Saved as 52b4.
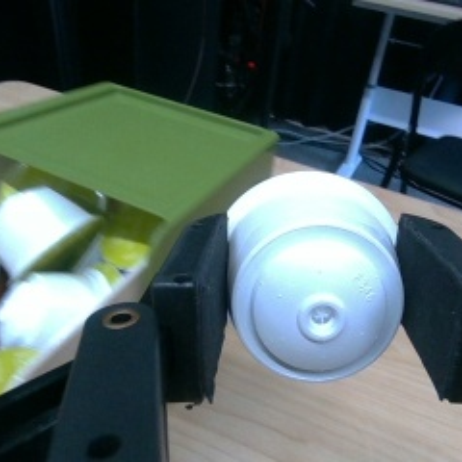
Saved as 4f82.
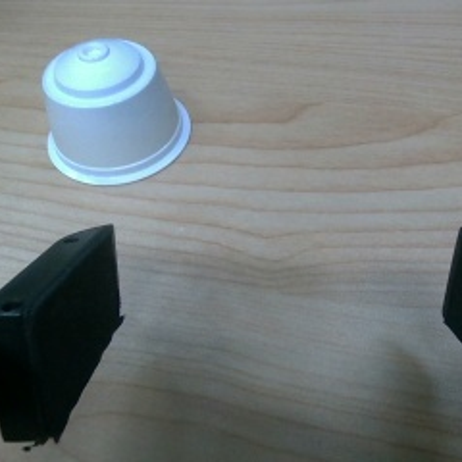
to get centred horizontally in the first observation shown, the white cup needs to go left.
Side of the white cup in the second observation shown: left.
